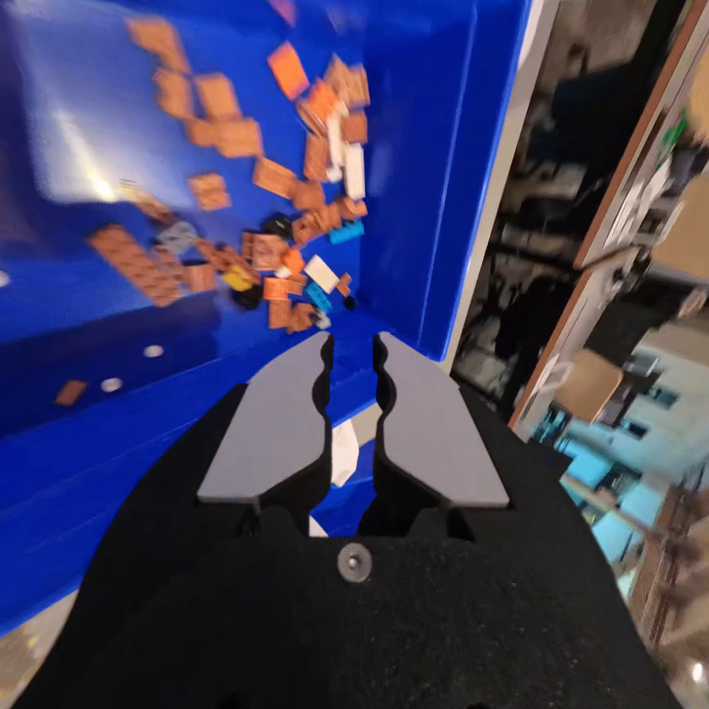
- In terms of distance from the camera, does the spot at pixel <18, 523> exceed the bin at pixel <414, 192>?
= no
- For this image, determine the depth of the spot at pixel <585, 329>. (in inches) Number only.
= 67
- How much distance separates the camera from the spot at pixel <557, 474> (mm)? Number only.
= 2511
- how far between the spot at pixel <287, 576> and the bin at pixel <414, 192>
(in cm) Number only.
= 22
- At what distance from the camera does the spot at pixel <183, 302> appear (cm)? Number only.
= 19
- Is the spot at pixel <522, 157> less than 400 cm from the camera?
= yes
